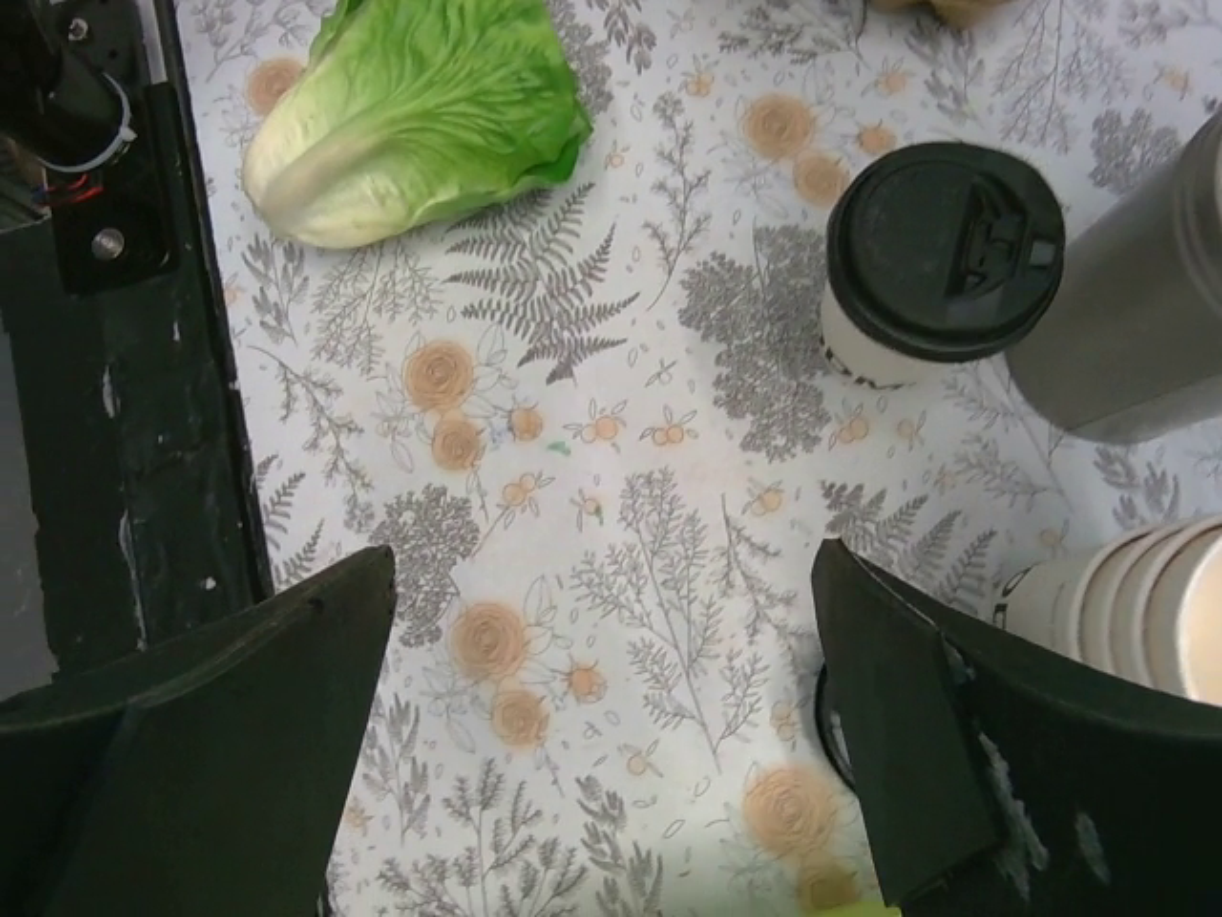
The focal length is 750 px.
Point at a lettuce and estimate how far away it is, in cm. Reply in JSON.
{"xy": [430, 109], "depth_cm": 35.0}
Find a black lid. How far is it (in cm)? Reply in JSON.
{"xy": [948, 230], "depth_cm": 28.5}
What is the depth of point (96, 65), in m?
0.468
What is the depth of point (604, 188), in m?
0.427
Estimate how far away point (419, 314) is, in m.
0.424
